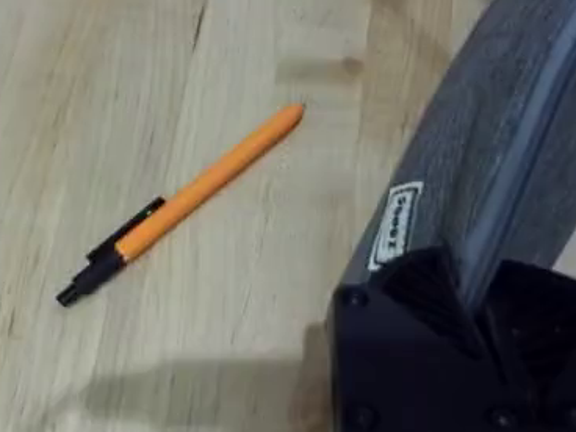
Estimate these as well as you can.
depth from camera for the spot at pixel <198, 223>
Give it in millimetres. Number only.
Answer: 276
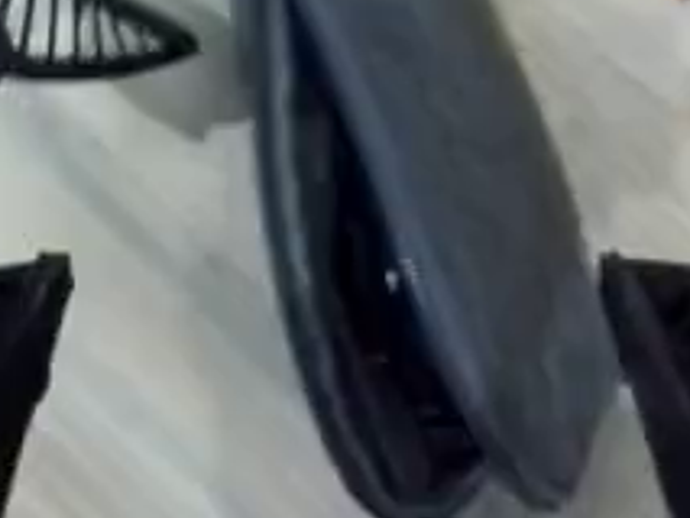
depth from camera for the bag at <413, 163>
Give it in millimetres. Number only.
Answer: 312
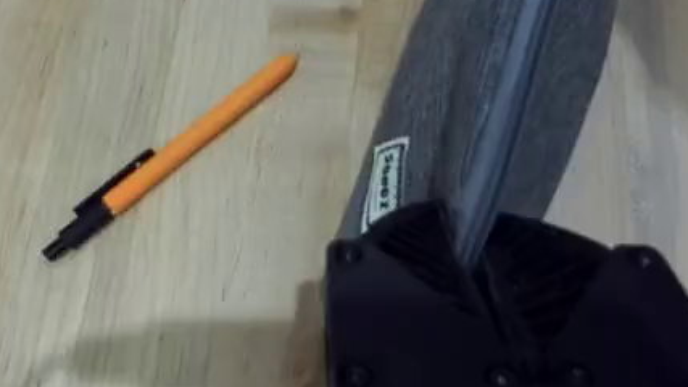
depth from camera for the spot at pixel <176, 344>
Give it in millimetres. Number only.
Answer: 247
